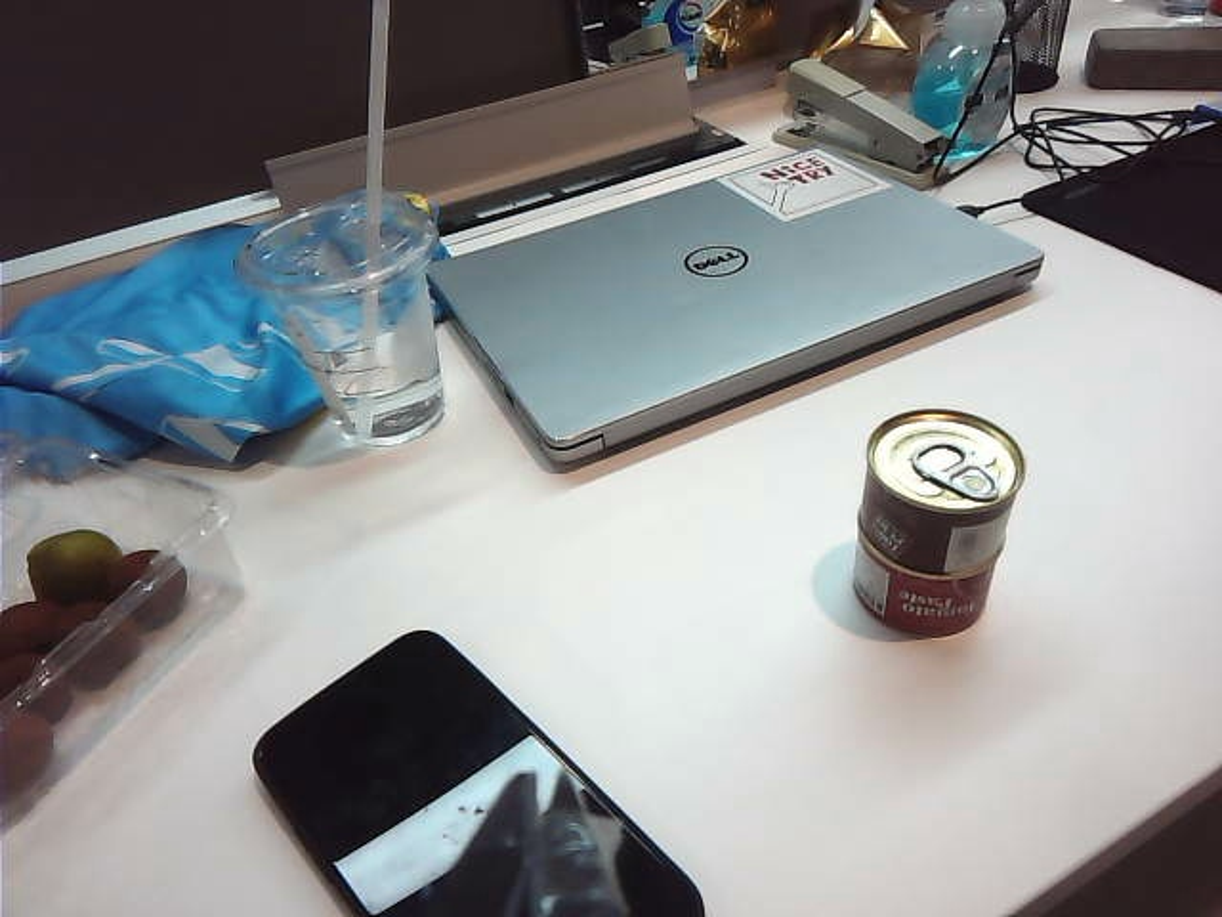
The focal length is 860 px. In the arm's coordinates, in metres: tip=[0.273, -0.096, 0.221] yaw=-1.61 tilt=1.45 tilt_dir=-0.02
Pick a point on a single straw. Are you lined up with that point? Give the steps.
Single straw: at (377, 113)
Going straight down, the gripper lands: below the image
Error right in the image ≈ -0.119 m
Error up in the image ≈ 0.389 m
Image right, in the arm's axes = (cos(yaw), sin(yaw)) = (cos(-1.61), sin(-1.61)) = (-0.039, -0.999)
Image up, in the arm's axes = (-sin(yaw), cos(yaw)) = (0.999, -0.039)
Move = error right · image right + error up · image up = -0.119 · (-0.039, -0.999) + 0.389 · (0.999, -0.039) = (0.393, 0.104) m
New position = tip + move = (0.273, -0.096) + (0.393, 0.104) = (0.666, 0.008) m
Distance to move = √(0.393² + 0.104²) = 0.407 m
Lined up (within 0.02 m)? 0.407 ≥ 0.02, so no
